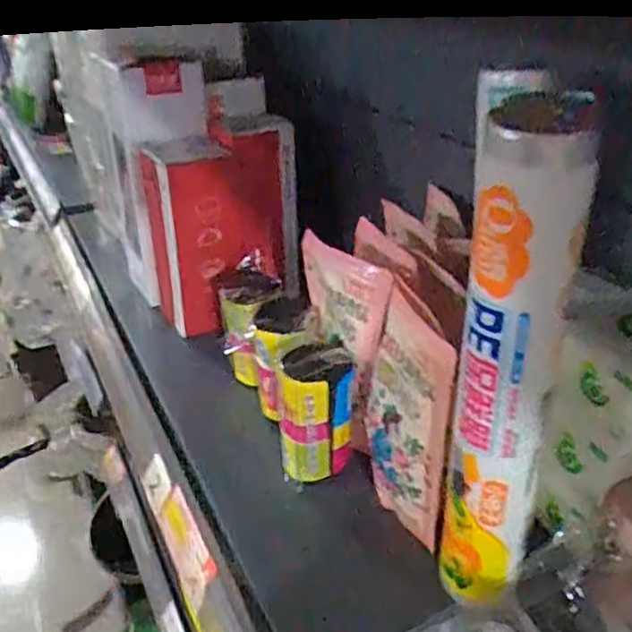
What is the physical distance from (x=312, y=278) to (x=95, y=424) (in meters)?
0.93

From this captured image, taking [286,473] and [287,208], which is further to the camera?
[287,208]

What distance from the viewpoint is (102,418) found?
52.00 inches

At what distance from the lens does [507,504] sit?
379 millimetres

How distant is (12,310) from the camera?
128.2cm

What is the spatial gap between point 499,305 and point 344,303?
0.723 feet

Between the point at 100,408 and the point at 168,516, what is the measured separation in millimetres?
822

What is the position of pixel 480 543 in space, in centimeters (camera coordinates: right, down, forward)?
(9.7, 13.5, 40.1)

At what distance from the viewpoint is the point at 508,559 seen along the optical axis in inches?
15.96

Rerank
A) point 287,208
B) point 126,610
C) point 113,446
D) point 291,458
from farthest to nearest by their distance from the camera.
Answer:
point 126,610
point 113,446
point 287,208
point 291,458

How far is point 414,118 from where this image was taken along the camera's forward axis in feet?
1.80

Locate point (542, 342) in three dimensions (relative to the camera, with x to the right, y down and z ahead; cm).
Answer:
(11.0, 1.3, 32.9)

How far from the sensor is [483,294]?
1.060 feet

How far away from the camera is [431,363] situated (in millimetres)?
408

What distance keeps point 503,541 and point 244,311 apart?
0.31m

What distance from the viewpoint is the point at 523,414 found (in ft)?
1.14

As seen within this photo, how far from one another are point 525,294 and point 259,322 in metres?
0.30

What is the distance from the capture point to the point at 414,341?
0.45 m

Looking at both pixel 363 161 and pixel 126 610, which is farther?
pixel 126 610

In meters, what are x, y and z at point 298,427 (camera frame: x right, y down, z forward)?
(-0.013, 0.083, 0.504)

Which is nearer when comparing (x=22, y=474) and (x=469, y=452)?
(x=469, y=452)

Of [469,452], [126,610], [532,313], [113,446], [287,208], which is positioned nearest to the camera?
[532,313]
